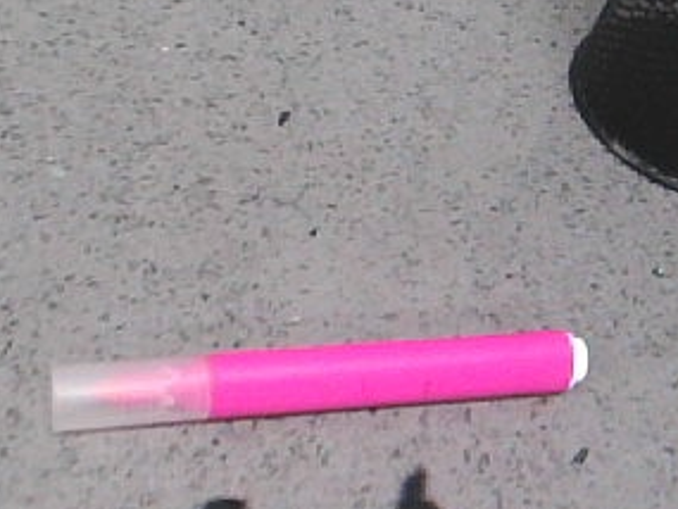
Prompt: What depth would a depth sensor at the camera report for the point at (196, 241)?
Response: 30.8 cm

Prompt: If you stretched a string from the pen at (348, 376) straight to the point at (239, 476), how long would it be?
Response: 3.4 cm

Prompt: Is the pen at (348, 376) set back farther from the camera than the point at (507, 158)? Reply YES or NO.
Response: NO

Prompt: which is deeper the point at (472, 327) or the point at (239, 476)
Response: the point at (472, 327)

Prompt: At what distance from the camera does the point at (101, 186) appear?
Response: 31.2 cm

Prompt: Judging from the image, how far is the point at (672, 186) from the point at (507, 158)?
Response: 5.1 cm

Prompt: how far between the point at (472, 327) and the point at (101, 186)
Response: 10.6 cm

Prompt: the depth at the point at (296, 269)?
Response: 30.9 cm

